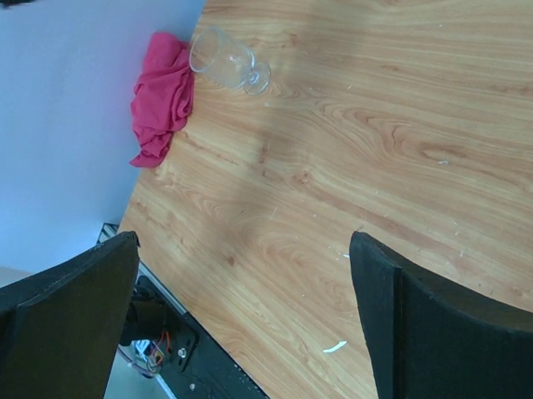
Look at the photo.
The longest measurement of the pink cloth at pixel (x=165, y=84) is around 10.3 in.
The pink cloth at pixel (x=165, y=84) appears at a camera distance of 30.1 in.
